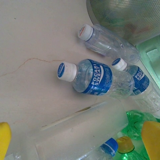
[request] My fingers vs the blue-labelled Pocari Sweat bottle at (100, 78): how far apart, left to right?
[reply] Right by 0.041 metres
[request] From the tips of the fingers, how far forward along the approach axis is the blue-labelled Pocari Sweat bottle at (100, 78)?
[reply] Approx. 0.127 metres
